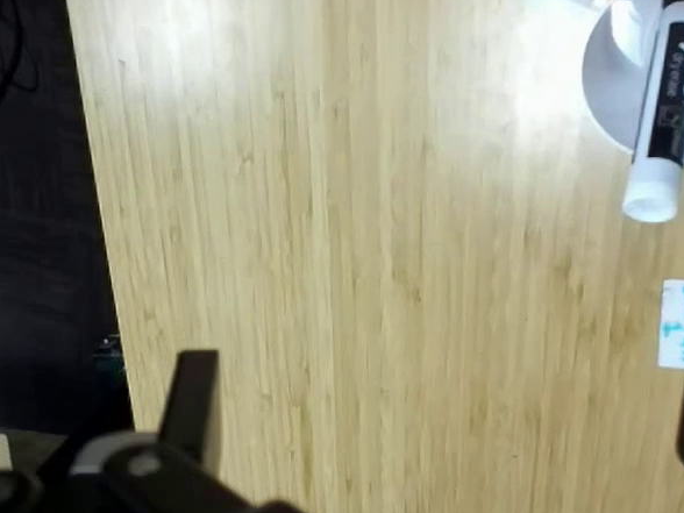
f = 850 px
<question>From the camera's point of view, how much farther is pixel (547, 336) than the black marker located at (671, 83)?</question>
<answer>About 14.2cm.</answer>
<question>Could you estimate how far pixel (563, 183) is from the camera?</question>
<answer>About 42.8cm.</answer>
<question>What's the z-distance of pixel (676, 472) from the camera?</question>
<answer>About 47.7cm.</answer>
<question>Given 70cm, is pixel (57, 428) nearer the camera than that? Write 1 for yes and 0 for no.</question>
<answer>0</answer>
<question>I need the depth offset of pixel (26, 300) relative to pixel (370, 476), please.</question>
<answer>About 100.0cm.</answer>
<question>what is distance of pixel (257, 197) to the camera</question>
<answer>About 48.4cm.</answer>
